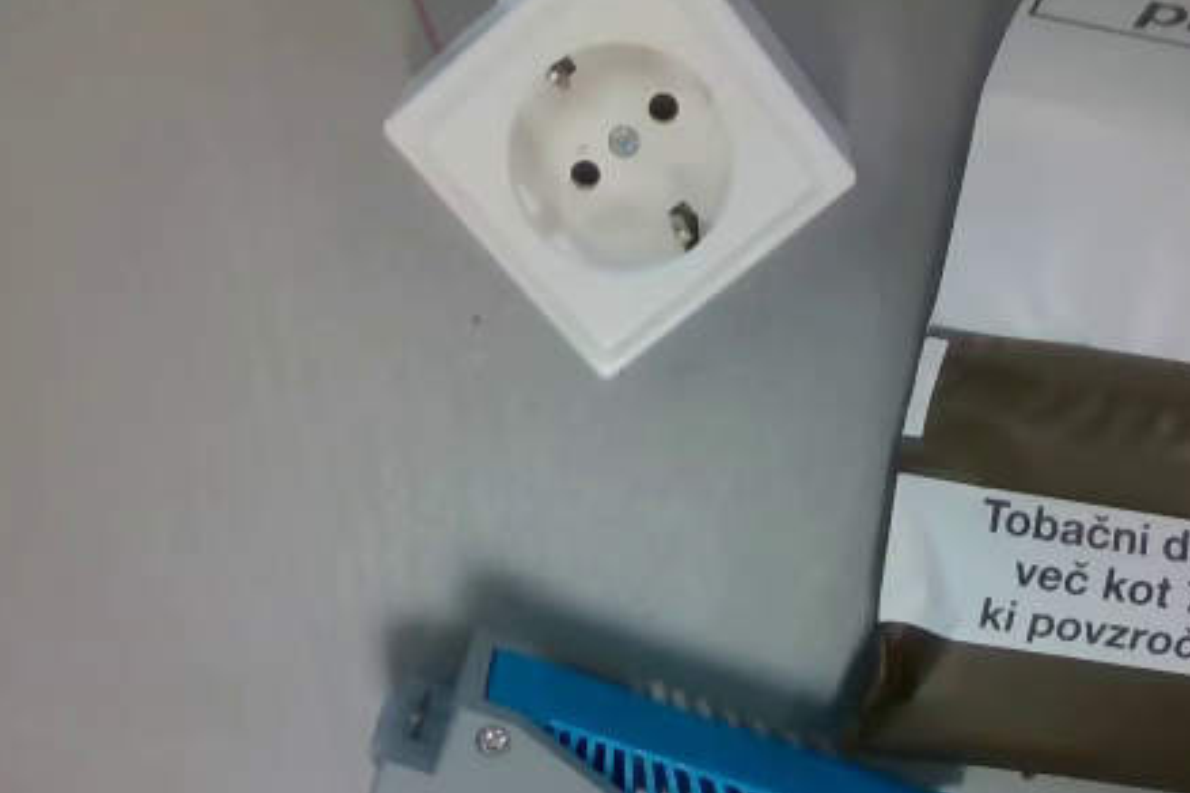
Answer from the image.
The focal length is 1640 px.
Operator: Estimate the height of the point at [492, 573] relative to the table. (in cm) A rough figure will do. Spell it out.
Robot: Zero centimetres.
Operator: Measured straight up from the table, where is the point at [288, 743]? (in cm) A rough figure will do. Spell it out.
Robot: Zero centimetres.
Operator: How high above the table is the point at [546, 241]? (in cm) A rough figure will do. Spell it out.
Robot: Five centimetres.
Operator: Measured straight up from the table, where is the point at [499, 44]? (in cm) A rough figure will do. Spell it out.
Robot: Five centimetres.
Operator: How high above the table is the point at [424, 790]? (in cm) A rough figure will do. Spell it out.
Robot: Four centimetres.
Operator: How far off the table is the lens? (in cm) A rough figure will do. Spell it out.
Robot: Thirty-five centimetres.
